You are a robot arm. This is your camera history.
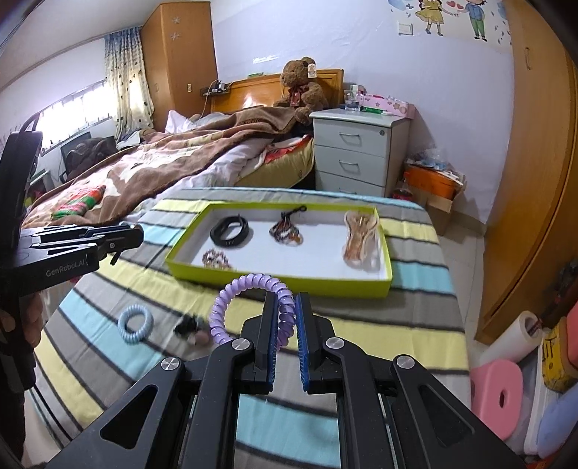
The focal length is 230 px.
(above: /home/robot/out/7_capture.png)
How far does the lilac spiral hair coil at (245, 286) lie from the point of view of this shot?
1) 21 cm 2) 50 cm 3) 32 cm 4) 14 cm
4)
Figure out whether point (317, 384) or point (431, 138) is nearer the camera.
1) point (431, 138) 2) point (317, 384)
2)
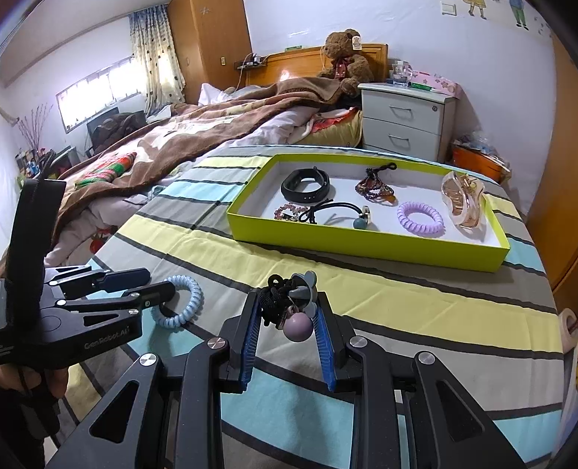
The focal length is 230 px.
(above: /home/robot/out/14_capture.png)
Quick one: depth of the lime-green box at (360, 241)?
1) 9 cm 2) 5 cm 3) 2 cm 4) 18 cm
4)
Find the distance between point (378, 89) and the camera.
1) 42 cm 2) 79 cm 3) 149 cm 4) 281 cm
2)
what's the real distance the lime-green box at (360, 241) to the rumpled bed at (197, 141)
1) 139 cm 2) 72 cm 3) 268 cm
2)
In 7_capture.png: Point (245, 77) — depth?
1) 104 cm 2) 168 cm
2)
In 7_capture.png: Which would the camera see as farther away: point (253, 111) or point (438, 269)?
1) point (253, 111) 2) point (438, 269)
1)
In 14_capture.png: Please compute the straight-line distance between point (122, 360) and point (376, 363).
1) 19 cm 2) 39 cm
1)
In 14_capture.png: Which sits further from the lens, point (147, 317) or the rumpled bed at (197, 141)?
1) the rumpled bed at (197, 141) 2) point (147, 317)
1)
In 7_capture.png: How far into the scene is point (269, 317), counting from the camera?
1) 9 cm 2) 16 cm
1)
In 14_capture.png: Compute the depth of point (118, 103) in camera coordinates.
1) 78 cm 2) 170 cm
2)
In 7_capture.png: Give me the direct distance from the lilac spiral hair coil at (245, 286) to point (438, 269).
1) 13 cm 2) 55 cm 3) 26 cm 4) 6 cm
3)
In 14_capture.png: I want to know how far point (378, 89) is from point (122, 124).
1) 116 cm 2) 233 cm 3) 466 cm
2)
